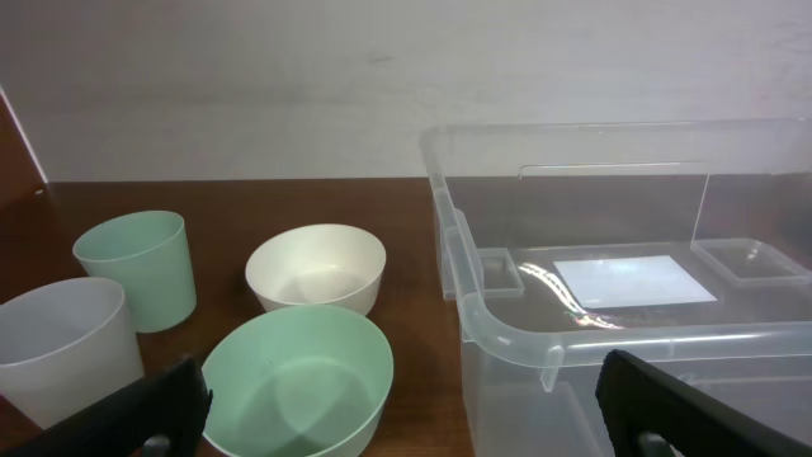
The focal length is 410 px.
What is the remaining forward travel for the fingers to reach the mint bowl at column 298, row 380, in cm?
The fingertips would come level with the mint bowl at column 298, row 380 after a forward move of 15 cm.
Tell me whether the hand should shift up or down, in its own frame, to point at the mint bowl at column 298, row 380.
To aim directly at the mint bowl at column 298, row 380, the end effector must shift, in its own frame, down.
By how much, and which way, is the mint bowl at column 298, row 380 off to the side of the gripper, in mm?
Measured left/right from the fingertips, the mint bowl at column 298, row 380 sits 79 mm to the left.
